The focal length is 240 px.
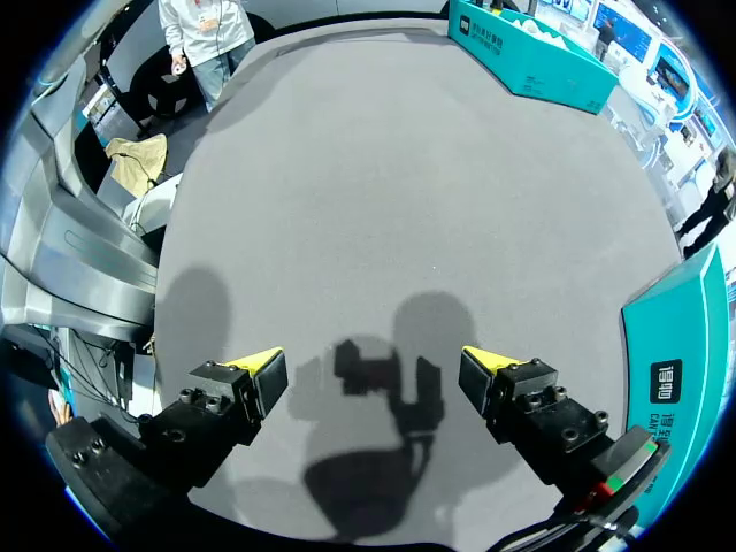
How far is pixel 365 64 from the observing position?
1.223 ft

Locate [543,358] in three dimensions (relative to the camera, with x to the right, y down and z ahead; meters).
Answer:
(0.169, 0.093, 0.186)

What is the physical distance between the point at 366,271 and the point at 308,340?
0.277ft

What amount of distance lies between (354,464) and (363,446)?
22mm

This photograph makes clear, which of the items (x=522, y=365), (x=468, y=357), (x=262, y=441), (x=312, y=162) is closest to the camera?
(x=522, y=365)

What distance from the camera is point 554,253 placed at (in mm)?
220

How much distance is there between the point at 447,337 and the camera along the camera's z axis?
0.670 ft

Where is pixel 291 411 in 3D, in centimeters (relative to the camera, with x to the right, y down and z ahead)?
(-7.6, 13.7, 18.9)

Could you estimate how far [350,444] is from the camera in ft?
0.578

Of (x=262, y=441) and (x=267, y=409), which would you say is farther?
(x=262, y=441)

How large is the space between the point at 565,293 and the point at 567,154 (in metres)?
0.242

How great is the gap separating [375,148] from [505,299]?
0.230m

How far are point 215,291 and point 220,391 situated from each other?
0.217 metres

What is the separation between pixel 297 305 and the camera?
8.80 inches

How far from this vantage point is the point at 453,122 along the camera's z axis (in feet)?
0.963

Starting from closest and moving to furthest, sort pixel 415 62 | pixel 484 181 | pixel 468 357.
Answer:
pixel 468 357, pixel 484 181, pixel 415 62

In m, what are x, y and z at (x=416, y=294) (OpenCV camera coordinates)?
(0.040, 0.027, 0.219)

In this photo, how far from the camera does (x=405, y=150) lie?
0.913ft

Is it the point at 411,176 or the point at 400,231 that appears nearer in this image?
the point at 400,231

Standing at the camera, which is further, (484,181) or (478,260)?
(484,181)

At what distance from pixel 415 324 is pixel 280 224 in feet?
0.582

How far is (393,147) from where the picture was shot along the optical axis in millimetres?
280

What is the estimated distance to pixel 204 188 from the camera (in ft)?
0.949
